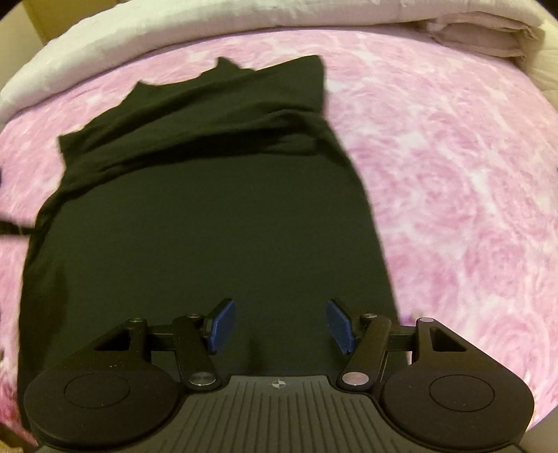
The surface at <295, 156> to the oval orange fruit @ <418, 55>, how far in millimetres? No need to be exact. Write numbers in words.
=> Not in view.
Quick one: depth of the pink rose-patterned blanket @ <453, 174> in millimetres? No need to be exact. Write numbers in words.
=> Two hundred sixty-three millimetres.
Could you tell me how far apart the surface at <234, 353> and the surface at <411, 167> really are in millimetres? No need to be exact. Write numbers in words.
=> Two hundred seventy-nine millimetres.
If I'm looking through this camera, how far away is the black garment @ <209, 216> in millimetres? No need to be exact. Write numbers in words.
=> Two hundred sixty-one millimetres.
